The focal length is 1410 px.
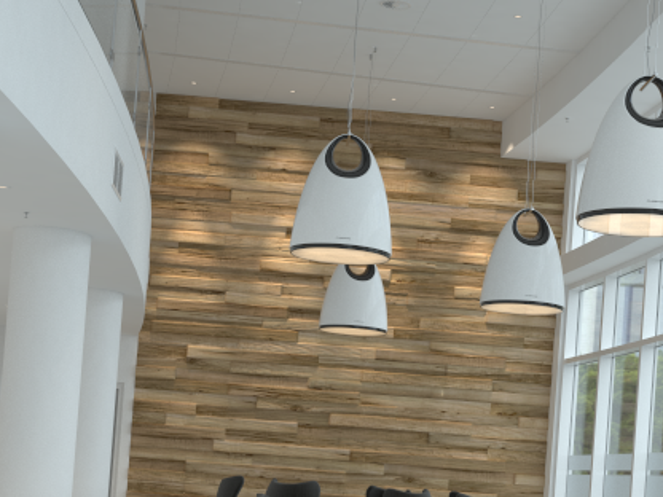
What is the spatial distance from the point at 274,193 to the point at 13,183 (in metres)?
11.1

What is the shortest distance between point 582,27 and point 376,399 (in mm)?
6397

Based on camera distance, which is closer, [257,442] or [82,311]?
[82,311]

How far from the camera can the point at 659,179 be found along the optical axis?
31.7 feet

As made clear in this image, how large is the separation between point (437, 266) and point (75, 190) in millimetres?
11367

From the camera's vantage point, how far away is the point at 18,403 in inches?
461

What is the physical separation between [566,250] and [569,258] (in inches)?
50.0

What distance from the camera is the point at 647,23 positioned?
1537 centimetres

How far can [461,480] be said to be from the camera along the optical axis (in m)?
20.6

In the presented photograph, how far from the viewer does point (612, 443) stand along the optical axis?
18.7 metres

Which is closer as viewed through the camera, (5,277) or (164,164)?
(5,277)

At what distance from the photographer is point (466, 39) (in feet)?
58.7

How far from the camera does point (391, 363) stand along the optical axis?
68.6 ft

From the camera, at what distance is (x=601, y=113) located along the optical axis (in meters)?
18.7

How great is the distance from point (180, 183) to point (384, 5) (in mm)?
5451

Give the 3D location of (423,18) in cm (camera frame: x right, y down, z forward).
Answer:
(108, -268, 1728)

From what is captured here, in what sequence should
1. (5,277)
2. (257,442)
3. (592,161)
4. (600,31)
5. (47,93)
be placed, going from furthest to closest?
1. (257,442)
2. (600,31)
3. (5,277)
4. (592,161)
5. (47,93)

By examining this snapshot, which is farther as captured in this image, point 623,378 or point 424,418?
point 424,418

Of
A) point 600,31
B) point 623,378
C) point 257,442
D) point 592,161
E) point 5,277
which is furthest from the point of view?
point 257,442

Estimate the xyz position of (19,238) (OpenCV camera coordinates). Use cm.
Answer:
(-262, -8, 1199)

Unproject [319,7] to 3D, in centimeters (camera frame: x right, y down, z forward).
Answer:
(-14, -279, 1716)

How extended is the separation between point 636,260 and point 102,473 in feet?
24.1

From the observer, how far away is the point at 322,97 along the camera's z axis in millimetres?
20999
